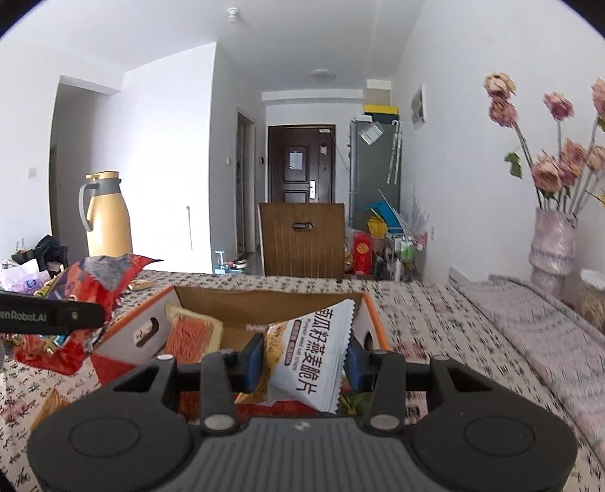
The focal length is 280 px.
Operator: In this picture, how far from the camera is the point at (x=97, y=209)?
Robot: Maybe 0.580 m.
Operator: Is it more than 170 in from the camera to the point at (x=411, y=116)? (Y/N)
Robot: N
